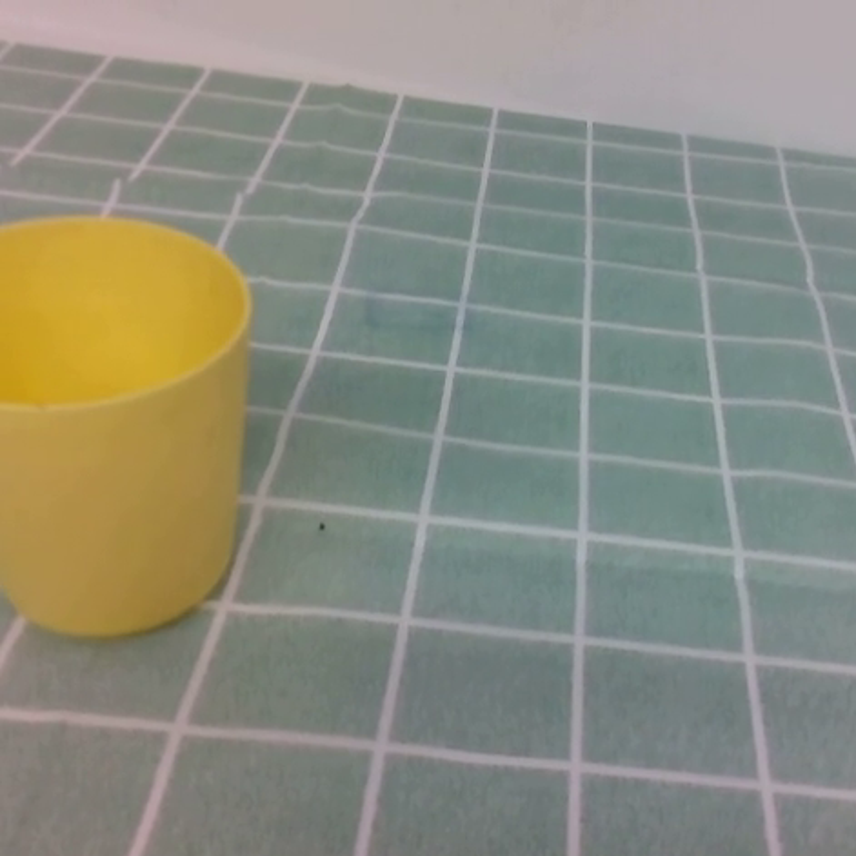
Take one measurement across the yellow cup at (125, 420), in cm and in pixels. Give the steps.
Actual size ~ 10.5 cm
Opposite edges: (125, 220), (125, 633)
Size in the image = 633 - 220 = 413 px
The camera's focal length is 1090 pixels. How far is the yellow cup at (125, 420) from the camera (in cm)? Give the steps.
Distance = focal length * actual size / size in the image = 1090 * 10.5 / 413 = 27.7 cm
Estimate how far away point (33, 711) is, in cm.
26.8
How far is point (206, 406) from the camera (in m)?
0.248
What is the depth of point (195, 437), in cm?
25.1
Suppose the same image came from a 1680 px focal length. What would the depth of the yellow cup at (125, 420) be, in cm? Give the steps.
Distance = focal length * actual size / size in the image = 1680 * 10.5 / 413 = 42.7 cm
